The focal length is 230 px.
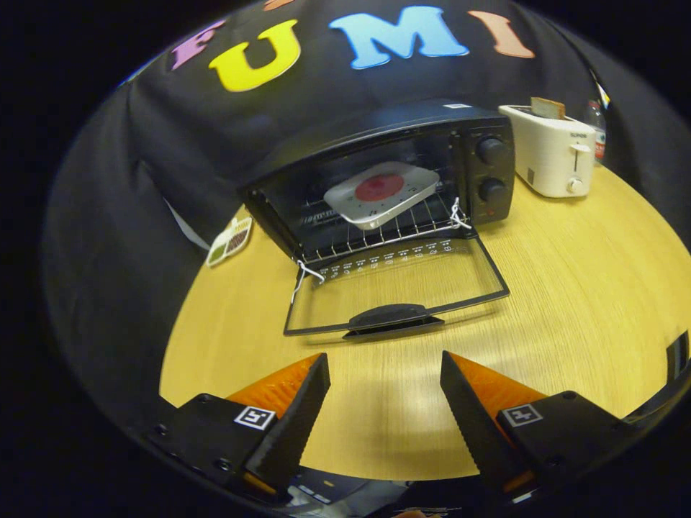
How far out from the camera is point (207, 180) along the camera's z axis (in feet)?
2.327

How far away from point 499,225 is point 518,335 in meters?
0.208

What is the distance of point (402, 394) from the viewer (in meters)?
0.184

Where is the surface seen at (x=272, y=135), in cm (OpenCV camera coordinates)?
(-24.9, -43.5, 59.9)

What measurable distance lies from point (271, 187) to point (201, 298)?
0.388 meters

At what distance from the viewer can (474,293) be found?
23.4cm

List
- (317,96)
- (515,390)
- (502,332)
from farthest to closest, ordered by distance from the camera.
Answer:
1. (317,96)
2. (502,332)
3. (515,390)

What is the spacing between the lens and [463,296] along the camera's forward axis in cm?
23.7

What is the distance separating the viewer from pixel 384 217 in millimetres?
309

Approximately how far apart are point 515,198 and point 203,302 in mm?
706

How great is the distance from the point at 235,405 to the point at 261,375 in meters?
0.227

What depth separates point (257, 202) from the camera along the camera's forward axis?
275mm

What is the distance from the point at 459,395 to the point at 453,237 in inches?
10.26

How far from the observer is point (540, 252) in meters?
0.229

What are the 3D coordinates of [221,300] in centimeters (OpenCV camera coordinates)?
(-26.7, 9.6, 43.2)

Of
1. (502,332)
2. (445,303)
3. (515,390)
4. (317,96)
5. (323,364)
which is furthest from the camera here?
(317,96)

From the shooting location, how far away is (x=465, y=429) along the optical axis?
0.230 ft

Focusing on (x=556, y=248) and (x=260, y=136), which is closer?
(x=556, y=248)

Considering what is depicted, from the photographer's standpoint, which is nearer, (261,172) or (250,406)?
(250,406)

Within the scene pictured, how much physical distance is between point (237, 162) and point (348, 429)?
2.764 ft

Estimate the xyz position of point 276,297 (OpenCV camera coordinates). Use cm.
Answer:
(-11.4, 7.1, 36.4)

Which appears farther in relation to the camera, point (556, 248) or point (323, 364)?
point (556, 248)

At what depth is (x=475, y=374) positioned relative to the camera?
9.6 cm
